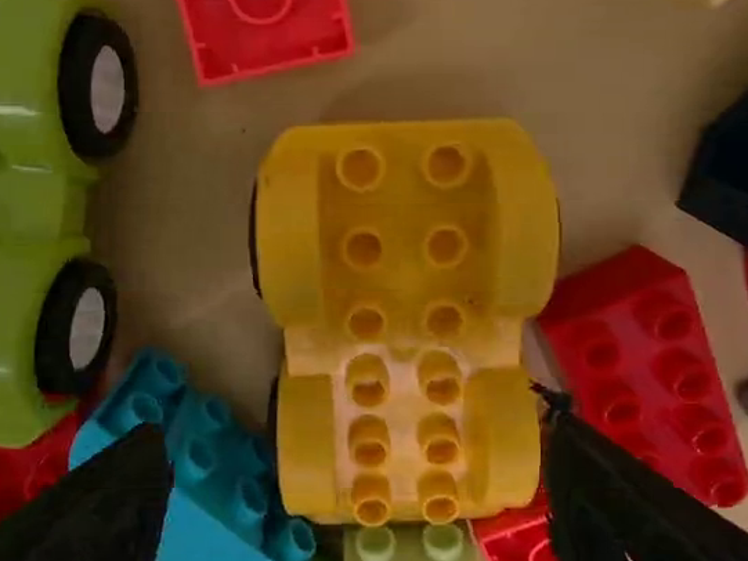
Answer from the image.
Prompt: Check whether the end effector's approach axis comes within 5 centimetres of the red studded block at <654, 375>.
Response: No

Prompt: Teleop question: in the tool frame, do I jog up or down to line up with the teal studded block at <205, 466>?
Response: Move the gripper down.

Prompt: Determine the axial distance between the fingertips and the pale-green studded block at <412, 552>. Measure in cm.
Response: Around 1.3 centimetres forward.

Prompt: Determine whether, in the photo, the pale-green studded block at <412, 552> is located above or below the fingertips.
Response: In the photo, the pale-green studded block at <412, 552> is below the fingertips.

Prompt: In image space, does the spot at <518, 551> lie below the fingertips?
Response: Yes.

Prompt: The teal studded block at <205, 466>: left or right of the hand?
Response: Left, as far as I can tell.

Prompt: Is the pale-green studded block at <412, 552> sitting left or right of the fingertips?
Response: Looks like right.

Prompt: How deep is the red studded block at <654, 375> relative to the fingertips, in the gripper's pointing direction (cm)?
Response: 2.7 centimetres or so.

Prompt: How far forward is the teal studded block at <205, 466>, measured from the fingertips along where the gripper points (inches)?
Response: Approximately 0.7 inches.

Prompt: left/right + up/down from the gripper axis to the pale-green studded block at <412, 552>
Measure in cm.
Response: Move 1.4 centimetres right and 4.8 centimetres down.

